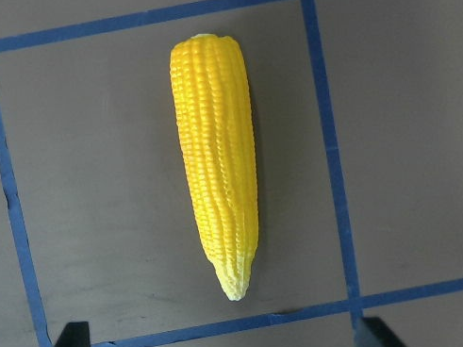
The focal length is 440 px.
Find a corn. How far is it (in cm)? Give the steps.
Location: (208, 79)
Opposite edges: (203, 35), (239, 299)
Size in the image = sqrt((239 - 203)^2 + (299 - 35)^2) = 266 px
Real size: about 18.0 cm
Distance from the camera = focal length * real size / size in the image = 440 * 18.0 / 266 = 29.8 cm
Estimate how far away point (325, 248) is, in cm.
33.2
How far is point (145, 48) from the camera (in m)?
0.317
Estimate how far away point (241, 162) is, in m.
0.282
